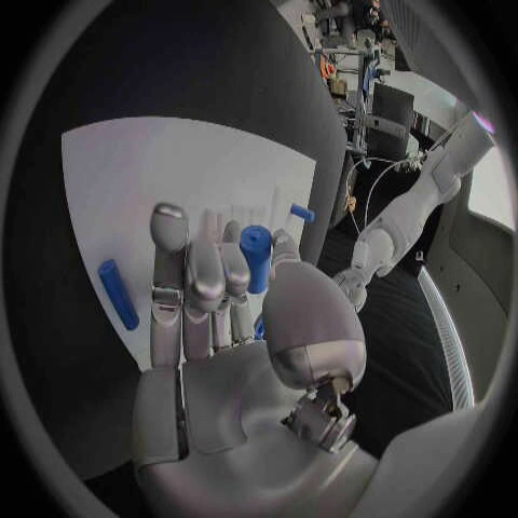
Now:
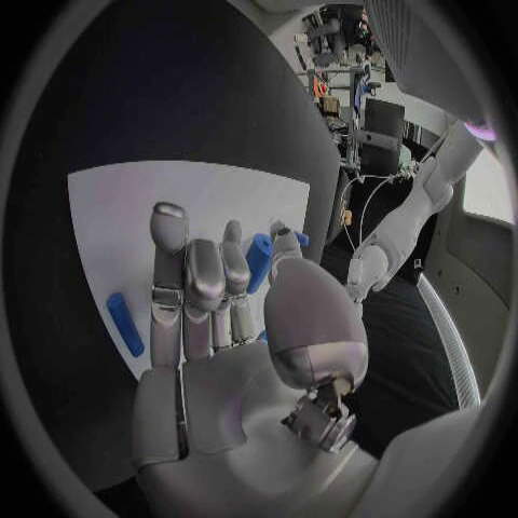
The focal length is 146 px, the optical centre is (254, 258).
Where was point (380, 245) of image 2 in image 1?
[386, 229]
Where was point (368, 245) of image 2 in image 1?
[373, 229]
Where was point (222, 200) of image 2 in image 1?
[227, 164]
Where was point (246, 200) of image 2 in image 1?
[251, 167]
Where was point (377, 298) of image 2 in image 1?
[377, 287]
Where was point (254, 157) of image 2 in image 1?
[260, 124]
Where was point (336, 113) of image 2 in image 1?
[343, 96]
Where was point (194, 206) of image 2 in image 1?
[197, 168]
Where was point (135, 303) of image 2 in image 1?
[132, 271]
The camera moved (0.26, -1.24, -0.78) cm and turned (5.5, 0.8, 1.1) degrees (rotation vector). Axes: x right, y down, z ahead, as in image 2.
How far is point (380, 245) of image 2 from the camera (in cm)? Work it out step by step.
Match in image 1: (386, 229)
Lens distortion: too large to triangulate
Estimated depth ≈ 28.4 cm
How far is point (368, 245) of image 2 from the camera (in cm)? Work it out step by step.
Match in image 1: (373, 229)
Lens distortion: too large to triangulate
Estimated depth ≈ 30.6 cm
